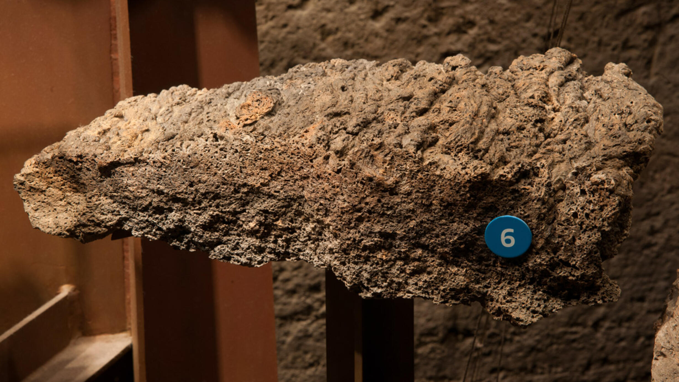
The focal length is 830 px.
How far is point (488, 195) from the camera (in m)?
0.710
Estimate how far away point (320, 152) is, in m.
0.743
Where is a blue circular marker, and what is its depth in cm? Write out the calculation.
Pixel: (508, 236)
Endpoints: (485, 231), (530, 241)
Apparent size = sqrt((530 - 485)^2 + (241 - 231)^2) = 46 px
Actual size ≈ 3.9 cm
Depth = focal length * actual size / apparent size = 830 * 3.9 / 46 = 70.4 cm
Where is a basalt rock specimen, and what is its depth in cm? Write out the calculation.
Pixel: (371, 177)
Endpoints: (24, 172), (633, 177)
Apparent size = sqrt((633 - 24)^2 + (177 - 172)^2) = 609 px
Actual size ≈ 55.1 cm
Depth = focal length * actual size / apparent size = 830 * 55.1 / 609 = 75.1 cm
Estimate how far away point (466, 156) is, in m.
0.709
